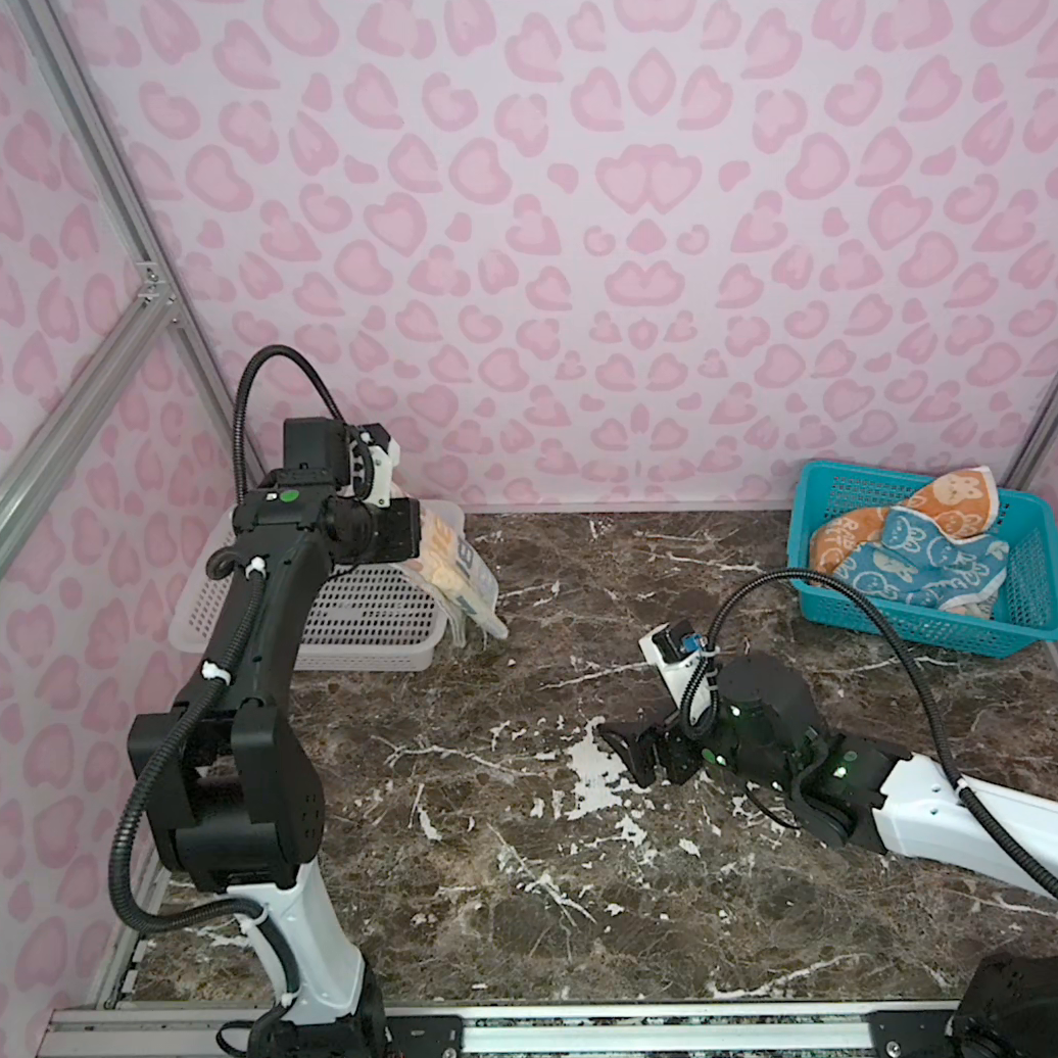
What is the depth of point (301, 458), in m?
0.69
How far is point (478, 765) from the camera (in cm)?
95.4
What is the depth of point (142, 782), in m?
0.42
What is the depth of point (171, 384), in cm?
99.8
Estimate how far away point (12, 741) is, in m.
0.73
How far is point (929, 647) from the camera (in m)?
1.05
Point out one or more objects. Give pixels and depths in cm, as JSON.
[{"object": "orange patterned towel", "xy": [958, 503], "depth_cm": 109.1}]
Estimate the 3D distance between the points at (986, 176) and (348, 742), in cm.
102.5
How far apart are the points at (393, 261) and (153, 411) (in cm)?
35.4
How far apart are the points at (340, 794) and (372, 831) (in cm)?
6.9
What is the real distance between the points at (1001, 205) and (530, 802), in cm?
90.7
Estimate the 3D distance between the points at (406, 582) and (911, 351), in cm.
74.8
